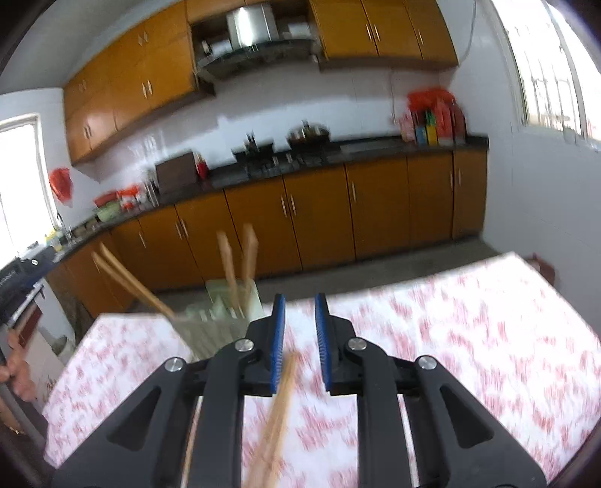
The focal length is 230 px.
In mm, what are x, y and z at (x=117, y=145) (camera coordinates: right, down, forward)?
(-1907, -1048, 1680)

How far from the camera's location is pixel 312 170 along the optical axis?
4.356ft

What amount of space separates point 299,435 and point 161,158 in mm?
2288

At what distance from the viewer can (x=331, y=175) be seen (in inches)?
52.90

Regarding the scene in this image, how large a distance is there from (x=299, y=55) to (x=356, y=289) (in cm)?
176.0

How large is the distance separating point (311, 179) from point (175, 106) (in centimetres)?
130.3

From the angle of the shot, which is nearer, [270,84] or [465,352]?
[465,352]

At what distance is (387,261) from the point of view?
5.267 feet

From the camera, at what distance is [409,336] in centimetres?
33.3

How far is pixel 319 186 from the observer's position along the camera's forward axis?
1.372m

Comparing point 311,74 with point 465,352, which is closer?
point 465,352

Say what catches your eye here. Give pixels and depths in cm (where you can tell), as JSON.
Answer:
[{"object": "holder", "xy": [225, 312]}, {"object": "bench", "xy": [470, 338], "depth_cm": 28.4}, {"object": "loose chopsticks", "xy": [278, 409], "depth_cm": 26.0}]

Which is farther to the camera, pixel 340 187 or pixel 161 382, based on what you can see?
pixel 340 187

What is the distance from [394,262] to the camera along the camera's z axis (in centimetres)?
156.8

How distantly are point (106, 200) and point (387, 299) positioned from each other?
7.940ft

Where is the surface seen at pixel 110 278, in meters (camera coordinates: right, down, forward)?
(-1.541, 0.274, 1.406)

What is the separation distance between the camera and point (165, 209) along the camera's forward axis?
1402mm

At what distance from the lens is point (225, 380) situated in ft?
0.193
